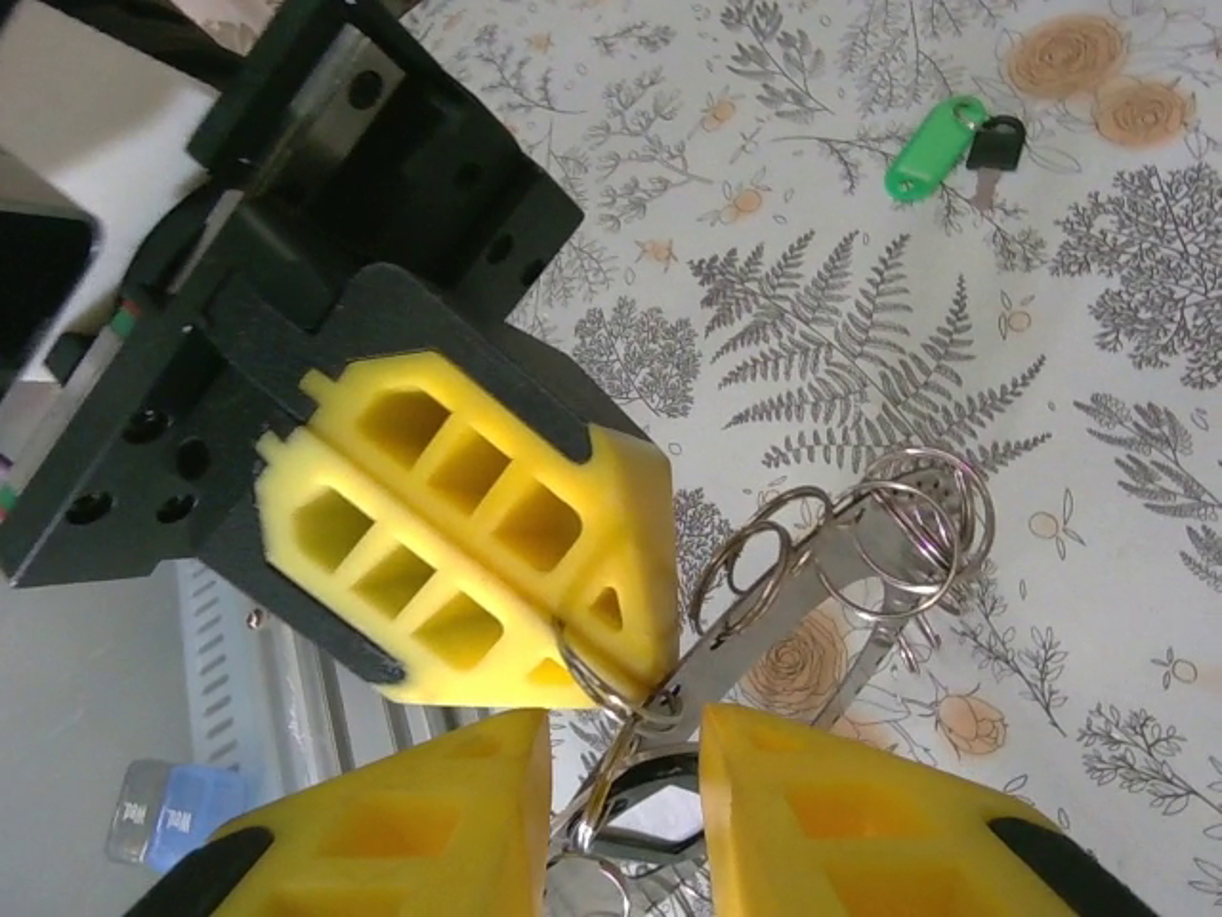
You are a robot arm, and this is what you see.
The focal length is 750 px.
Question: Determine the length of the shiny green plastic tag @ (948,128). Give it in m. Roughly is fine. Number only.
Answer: 0.05

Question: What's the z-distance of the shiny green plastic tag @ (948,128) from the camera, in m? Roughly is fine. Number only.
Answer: 0.29

